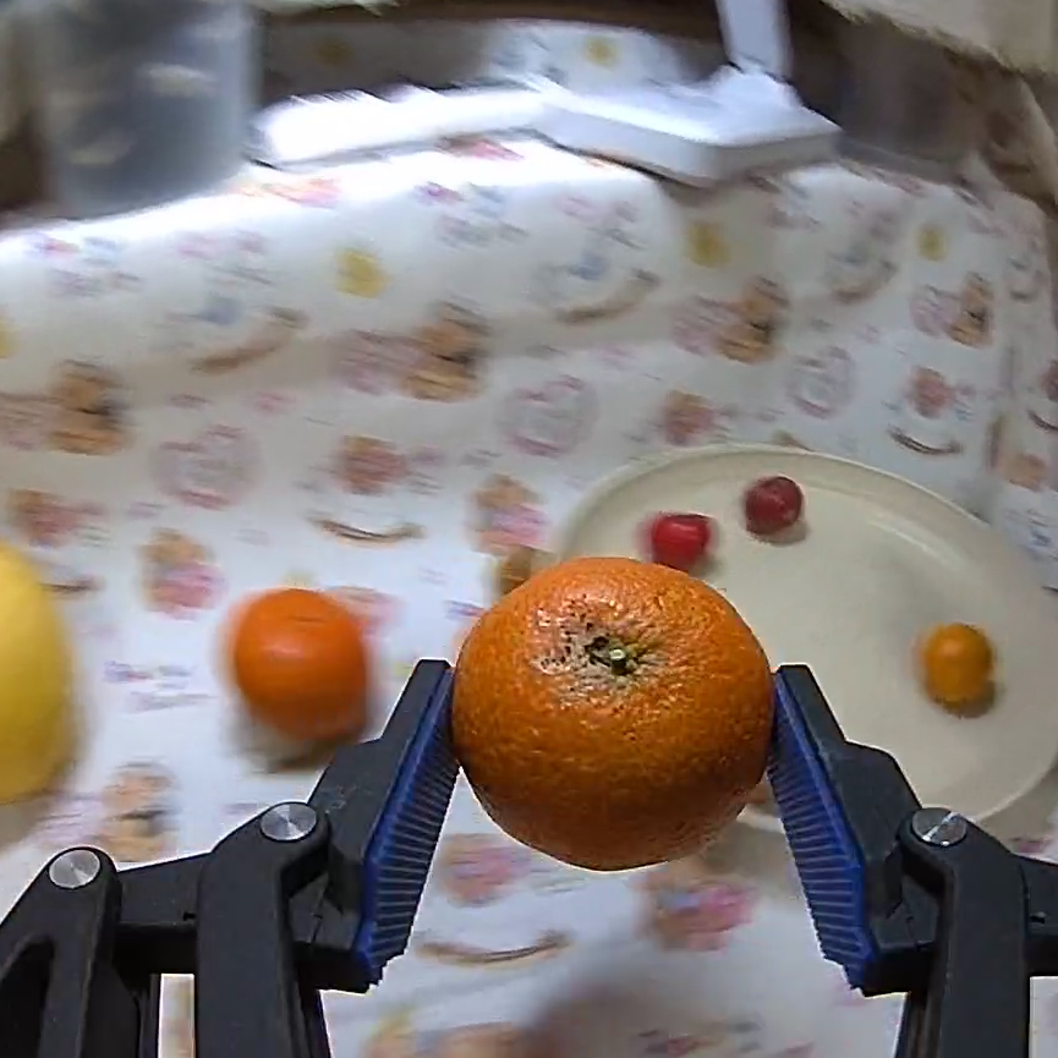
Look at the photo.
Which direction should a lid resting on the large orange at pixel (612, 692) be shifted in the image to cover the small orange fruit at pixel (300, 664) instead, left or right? left
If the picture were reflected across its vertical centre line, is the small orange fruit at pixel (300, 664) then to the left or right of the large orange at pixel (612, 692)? right
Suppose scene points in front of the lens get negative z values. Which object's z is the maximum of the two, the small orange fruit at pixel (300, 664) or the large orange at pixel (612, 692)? the large orange
